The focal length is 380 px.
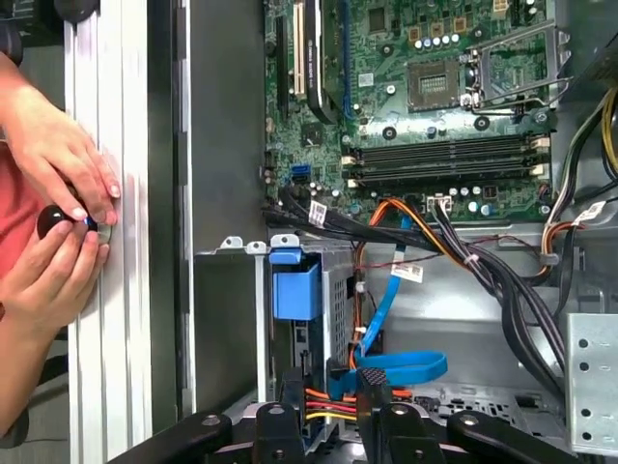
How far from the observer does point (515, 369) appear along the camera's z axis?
1.047ft

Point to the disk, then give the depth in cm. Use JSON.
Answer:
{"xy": [333, 308], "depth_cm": 23.3}

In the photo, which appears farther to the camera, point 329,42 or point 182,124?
point 329,42

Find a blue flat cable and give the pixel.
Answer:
(401, 370)

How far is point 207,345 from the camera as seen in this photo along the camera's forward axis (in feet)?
0.891

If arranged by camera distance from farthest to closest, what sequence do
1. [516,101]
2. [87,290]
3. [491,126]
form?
[87,290]
[491,126]
[516,101]

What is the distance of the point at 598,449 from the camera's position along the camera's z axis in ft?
0.538

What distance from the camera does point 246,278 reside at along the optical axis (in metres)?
0.339

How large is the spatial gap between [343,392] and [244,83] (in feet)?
0.863

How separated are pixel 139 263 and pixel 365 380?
0.384m

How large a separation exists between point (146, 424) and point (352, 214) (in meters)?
0.349

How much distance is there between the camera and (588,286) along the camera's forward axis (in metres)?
0.231

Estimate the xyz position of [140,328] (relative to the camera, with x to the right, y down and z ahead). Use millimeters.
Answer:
(-198, 108, 453)

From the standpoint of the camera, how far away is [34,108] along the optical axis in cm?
43.8

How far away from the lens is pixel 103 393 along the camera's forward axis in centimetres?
47.1

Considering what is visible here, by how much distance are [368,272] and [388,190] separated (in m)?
0.081

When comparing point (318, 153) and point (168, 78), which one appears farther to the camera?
point (318, 153)

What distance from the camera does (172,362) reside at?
0.223m

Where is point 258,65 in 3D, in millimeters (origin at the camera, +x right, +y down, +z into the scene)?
(-48, -168, 371)
